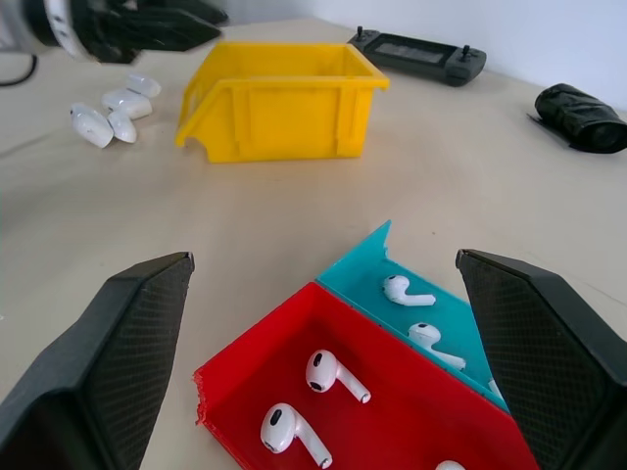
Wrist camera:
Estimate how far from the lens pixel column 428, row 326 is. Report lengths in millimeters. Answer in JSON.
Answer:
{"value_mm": 229}
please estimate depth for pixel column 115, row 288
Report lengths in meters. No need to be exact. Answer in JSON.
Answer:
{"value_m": 0.07}
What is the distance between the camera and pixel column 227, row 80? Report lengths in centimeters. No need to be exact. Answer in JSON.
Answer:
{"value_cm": 33}
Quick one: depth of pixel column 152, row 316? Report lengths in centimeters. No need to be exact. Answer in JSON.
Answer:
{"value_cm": 7}
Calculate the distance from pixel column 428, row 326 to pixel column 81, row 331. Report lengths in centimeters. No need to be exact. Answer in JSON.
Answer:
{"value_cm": 20}
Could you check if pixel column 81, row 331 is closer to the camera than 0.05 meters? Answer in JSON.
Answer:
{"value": false}
